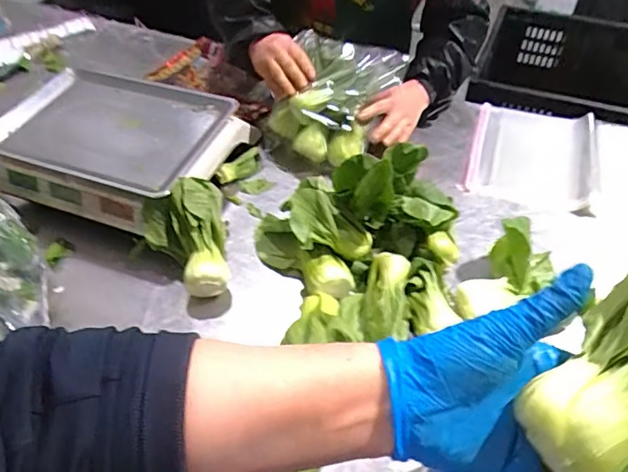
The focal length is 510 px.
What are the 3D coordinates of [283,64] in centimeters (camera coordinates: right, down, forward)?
(-4.9, -27.5, 82.6)

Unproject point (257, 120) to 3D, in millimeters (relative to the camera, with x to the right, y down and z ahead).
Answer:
(-107, -218, 968)

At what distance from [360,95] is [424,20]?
282 mm

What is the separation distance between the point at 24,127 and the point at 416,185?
608mm

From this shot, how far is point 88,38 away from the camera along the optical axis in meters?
1.219

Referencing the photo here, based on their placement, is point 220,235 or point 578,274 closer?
point 578,274

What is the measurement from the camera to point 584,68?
134.7 centimetres

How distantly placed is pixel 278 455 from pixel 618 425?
0.562ft

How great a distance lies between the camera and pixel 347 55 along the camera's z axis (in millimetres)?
840

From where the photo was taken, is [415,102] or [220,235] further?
[415,102]

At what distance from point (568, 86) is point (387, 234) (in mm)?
952

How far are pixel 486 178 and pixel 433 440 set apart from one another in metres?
0.658

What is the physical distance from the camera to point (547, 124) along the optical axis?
95.2 cm

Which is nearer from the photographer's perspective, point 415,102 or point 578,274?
point 578,274

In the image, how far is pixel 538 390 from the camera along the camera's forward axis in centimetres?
26.8

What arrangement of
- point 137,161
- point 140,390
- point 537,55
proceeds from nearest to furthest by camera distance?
1. point 140,390
2. point 137,161
3. point 537,55

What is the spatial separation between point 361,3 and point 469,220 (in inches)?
16.97

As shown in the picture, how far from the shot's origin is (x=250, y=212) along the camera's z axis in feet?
2.729

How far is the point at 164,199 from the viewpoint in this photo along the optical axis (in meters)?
0.702

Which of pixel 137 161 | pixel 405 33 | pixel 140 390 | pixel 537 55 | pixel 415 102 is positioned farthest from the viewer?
pixel 537 55

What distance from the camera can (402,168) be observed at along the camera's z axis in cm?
72.1

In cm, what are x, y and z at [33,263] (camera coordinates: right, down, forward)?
(-36.9, 3.7, 67.6)

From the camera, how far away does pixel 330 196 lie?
729 millimetres
